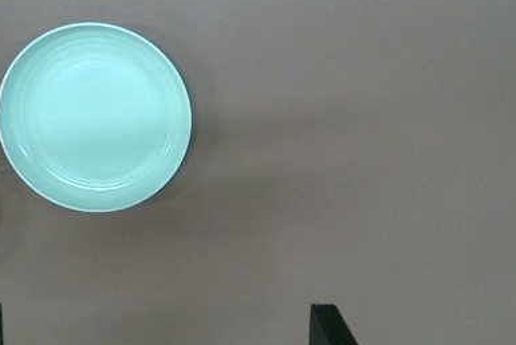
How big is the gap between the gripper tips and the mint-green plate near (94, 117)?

40 centimeters

